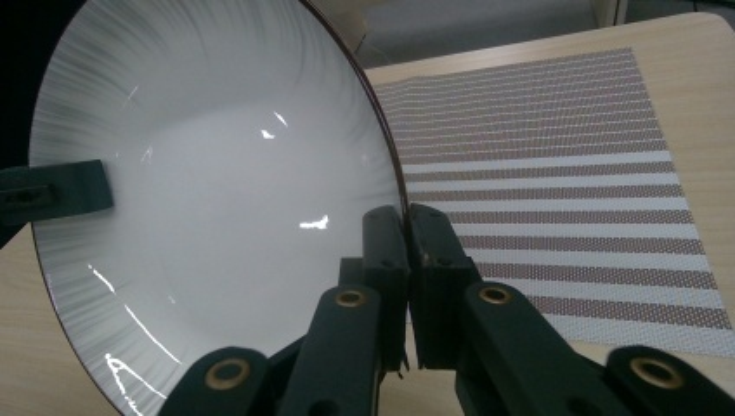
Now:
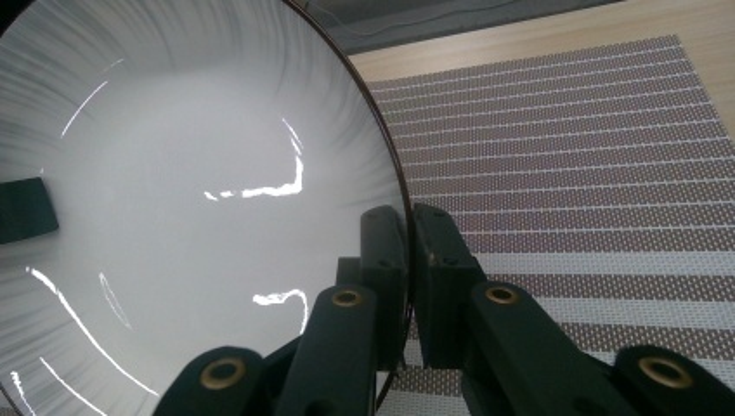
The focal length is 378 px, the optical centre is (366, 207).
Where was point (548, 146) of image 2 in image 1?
[541, 107]
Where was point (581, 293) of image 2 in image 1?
[551, 175]
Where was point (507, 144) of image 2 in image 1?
[515, 107]
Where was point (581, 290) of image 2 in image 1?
[551, 173]
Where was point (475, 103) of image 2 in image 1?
[497, 85]
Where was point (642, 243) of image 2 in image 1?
[590, 151]
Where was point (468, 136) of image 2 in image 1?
[491, 103]
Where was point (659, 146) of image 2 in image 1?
[609, 105]
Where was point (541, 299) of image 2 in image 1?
[527, 178]
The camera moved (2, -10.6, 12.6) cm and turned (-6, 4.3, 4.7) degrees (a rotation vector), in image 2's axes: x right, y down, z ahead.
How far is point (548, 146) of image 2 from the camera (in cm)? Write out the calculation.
Same point in image 1: (541, 107)
Lens distortion: small
Corrected for the turn = (541, 107) rotated by (6, -4.3, -4.7) degrees = (503, 54)
Parallax in y = 54 − 146 = -92 px
Pixels from centre = 54 − 207 = -153 px
Depth = (focal length × move down − pixels from centre × move ahead) ÷ parallax = (378 × (-10.6) − (-153) × 12.6) ÷ (-92) = (-4006.8 − (-1927.8)) ÷ (-92) = -2079 ÷ (-92) = 22.6 cm
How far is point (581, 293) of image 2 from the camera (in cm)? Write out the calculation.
Same point in image 1: (551, 175)
Lens distortion: small
Corrected for the turn = (551, 175) rotated by (6, -4.3, -4.7) degrees = (515, 123)
Parallax in y = 123 − 293 = -170 px
Pixels from centre = 123 − 207 = -84 px
Depth = (focal length × move down − pixels from centre × move ahead) ÷ parallax = (378 × (-10.6) − (-84) × 12.6) ÷ (-170) = (-4006.8 − (-1058.4)) ÷ (-170) = -2948.4 ÷ (-170) = 17.3 cm
